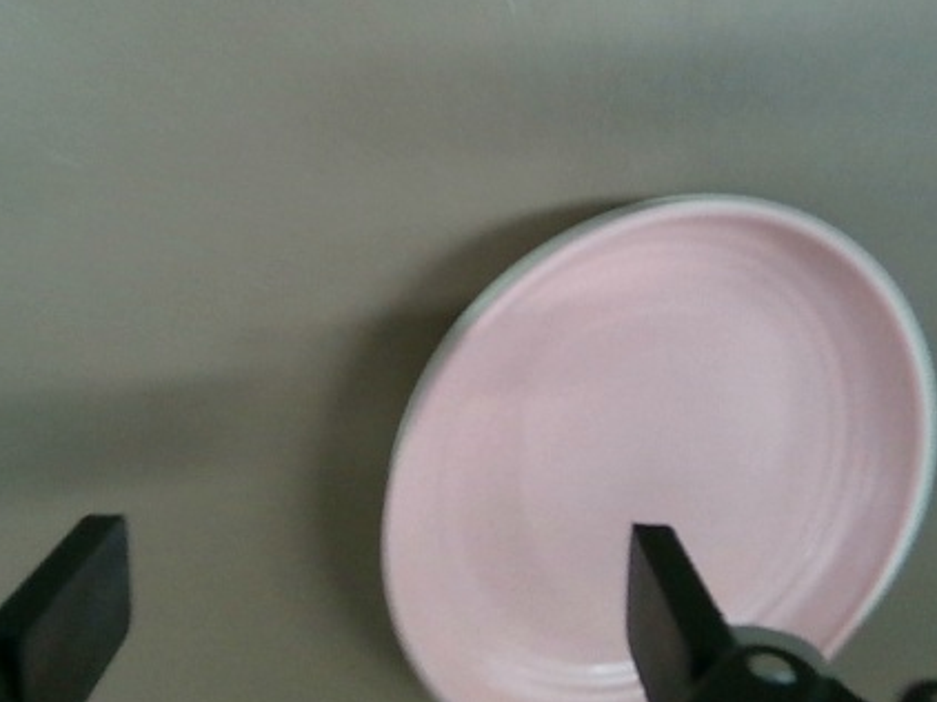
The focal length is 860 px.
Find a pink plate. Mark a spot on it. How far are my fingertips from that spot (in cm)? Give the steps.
Where the fingertips would meet: at (379, 570), depth ≈ 16.4 cm
Pink plate: at (704, 367), depth ≈ 29.0 cm
Ahead = object depth − fingertip depth = 29.0 − 16.4 = 12.6 cm
Right of the fingertips ≈ 10.2 cm
Down from the fingertips ≈ -2.1 cm
Total distance = √(ahead² + right² + down²) = √(12.6² + 10.2² + (-2.1)²) = 16.3 cm
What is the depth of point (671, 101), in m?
0.282
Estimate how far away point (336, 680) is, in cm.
30.6
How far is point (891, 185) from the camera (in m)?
0.302
